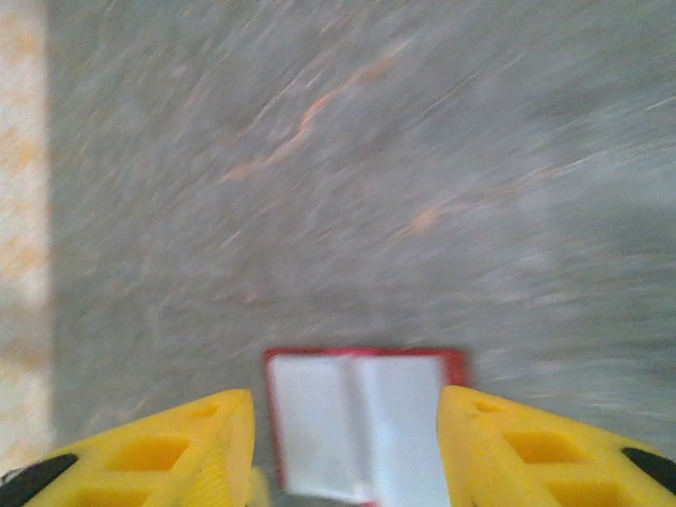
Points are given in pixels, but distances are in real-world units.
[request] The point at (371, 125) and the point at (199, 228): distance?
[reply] 0.190 meters
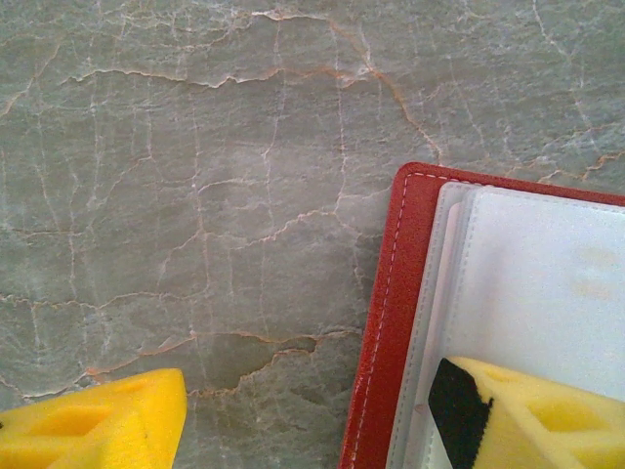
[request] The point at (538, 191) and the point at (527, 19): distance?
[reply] 0.048 meters
